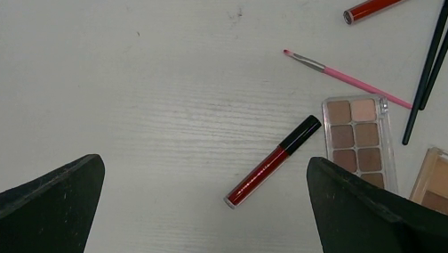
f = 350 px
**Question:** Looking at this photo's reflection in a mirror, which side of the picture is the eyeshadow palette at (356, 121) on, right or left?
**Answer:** Left

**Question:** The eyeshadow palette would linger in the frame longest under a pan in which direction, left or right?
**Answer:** Right

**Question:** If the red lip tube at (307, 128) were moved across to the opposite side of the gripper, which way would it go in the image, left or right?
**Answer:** Left

